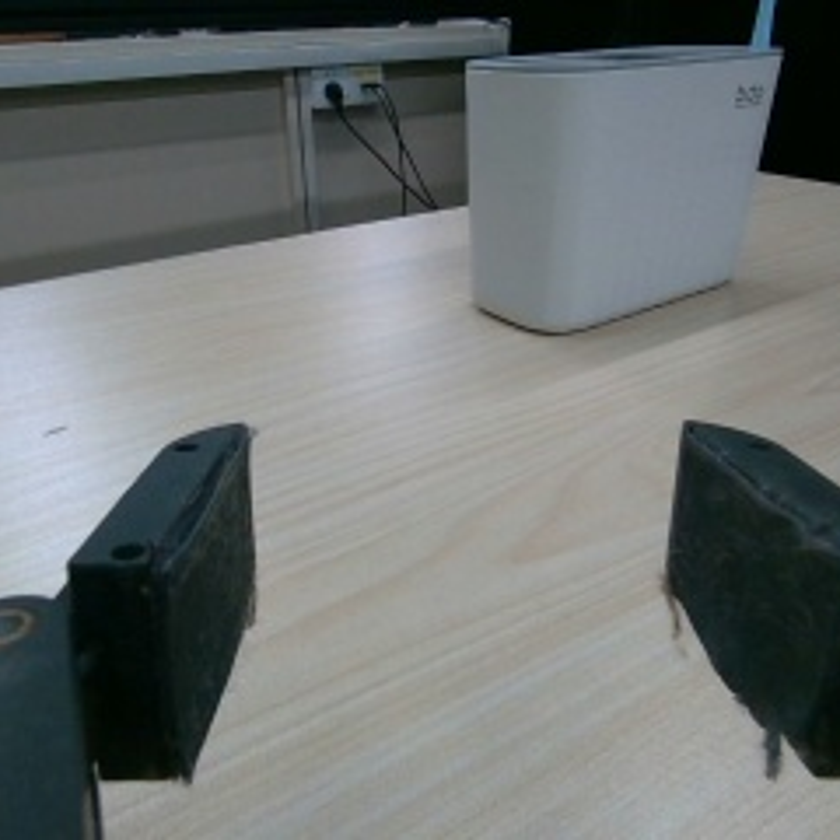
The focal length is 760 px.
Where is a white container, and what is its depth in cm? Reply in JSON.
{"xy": [621, 183], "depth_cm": 31.7}
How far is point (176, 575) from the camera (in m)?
0.070
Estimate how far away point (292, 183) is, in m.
1.663
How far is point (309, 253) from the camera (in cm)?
47.3
